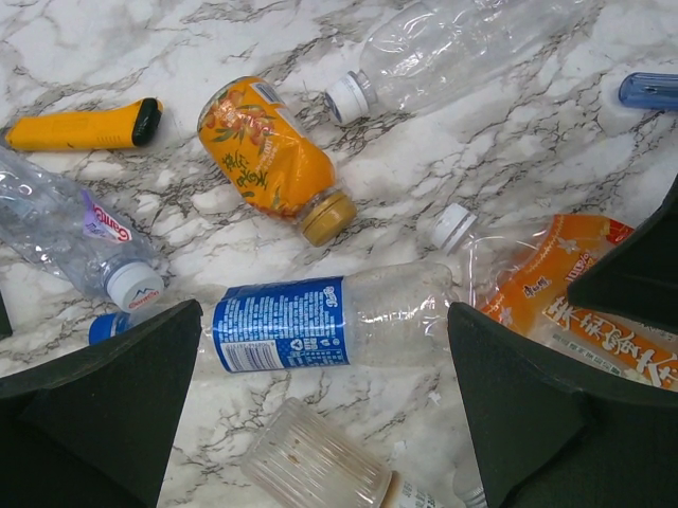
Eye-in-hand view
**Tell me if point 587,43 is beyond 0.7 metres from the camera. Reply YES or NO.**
NO

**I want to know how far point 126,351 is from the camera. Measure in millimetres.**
98

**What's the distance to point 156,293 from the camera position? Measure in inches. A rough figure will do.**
11

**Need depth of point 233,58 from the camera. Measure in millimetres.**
346

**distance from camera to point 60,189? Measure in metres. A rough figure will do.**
0.30

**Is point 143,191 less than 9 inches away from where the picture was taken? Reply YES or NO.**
NO

